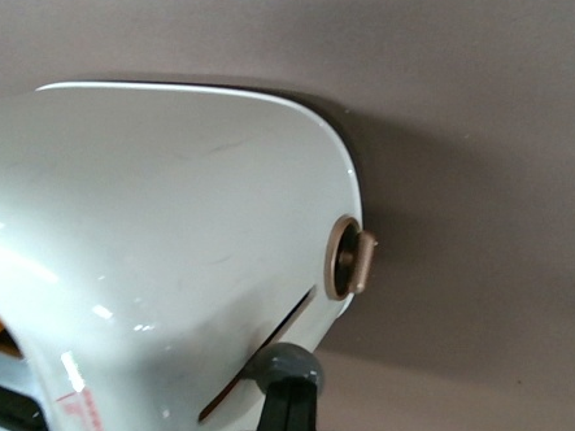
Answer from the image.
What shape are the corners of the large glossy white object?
Rounded

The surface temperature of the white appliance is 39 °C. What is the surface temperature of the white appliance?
The surface temperature of the white appliance is 39 °C.

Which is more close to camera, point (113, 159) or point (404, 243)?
Point (113, 159).

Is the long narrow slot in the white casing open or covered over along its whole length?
The slot is open, though the dark rounded tip hides part of it.

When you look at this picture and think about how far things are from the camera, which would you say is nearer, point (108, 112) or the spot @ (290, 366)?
The spot @ (290, 366).

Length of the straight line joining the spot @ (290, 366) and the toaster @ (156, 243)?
56 millimetres.

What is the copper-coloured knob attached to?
The copper-coloured knob is on the end of the glossy white appliance.

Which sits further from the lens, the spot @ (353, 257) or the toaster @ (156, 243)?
The spot @ (353, 257).

